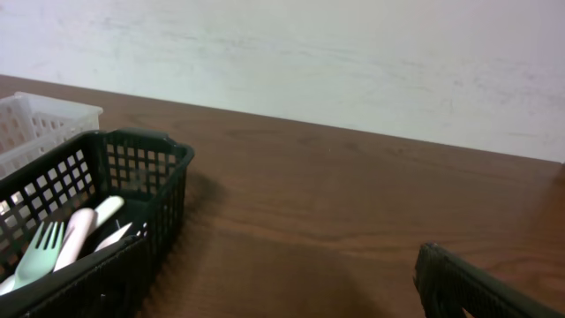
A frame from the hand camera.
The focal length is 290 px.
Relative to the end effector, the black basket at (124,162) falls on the left.
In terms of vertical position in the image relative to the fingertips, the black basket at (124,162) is further up.
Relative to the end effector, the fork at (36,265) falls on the left.
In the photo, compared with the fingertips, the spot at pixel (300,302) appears lower.
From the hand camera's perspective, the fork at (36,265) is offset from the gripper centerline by 11.4cm down.
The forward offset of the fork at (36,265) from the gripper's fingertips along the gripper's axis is 10.9cm.
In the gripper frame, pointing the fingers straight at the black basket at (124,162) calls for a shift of 17.9cm left and 7.0cm down.
